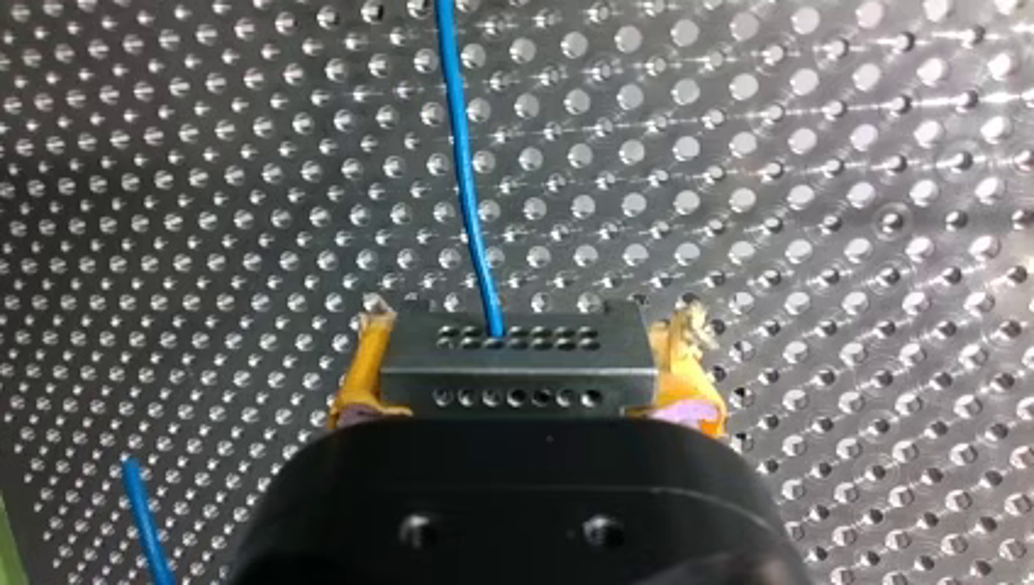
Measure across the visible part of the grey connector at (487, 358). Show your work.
Physical size ≈ 4.4 cm
Edge pixels: (384, 358), (652, 358)
Size in the image = 652 - 384 = 268 px
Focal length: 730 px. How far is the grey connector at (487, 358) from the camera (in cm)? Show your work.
Depth = focal length * physical size / size in the image = 730 * 4.4 / 268 = 12.0 cm
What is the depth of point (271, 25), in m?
0.303
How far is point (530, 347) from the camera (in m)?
0.121
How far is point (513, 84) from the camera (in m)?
0.282
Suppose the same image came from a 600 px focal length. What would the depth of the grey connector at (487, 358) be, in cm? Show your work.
Depth = focal length * physical size / size in the image = 600 * 4.4 / 268 = 9.9 cm
